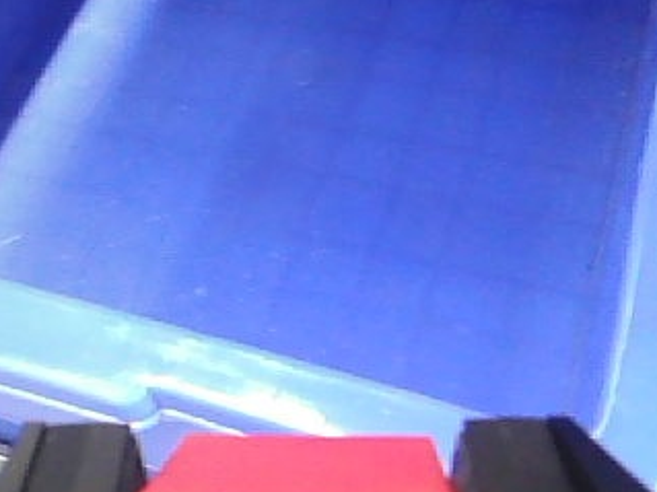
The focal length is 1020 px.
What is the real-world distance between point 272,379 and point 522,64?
30.7cm

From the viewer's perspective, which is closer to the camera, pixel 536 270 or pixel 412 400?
pixel 412 400

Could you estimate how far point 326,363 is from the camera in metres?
0.422

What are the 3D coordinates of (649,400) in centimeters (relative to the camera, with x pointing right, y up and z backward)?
(6.9, -3.3, -22.4)

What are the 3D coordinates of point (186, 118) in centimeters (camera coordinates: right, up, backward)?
(-7.1, 6.4, -50.3)

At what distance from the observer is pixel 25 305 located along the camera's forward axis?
249mm

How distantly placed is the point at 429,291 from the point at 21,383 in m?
0.223

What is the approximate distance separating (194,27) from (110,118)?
2.78 inches

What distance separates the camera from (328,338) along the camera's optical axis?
0.429 meters

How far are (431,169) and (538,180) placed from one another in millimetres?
48

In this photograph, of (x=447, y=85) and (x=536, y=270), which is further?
(x=447, y=85)

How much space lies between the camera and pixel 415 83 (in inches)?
19.59

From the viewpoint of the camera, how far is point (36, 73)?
527mm

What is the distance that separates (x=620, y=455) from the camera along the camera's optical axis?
0.217 meters

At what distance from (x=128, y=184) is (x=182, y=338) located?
10.14 inches

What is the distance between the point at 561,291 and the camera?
16.88 inches

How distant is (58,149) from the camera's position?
499mm

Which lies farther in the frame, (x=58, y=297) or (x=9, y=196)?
(x=9, y=196)

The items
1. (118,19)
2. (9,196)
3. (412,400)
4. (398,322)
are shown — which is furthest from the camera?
(118,19)

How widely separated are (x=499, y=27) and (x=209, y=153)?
15.8cm

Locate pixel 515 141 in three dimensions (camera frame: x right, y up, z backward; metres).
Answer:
(0.086, 0.049, -0.471)

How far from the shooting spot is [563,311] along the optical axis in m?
0.424

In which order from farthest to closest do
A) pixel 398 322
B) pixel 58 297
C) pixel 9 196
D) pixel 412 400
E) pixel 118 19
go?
1. pixel 118 19
2. pixel 9 196
3. pixel 398 322
4. pixel 58 297
5. pixel 412 400
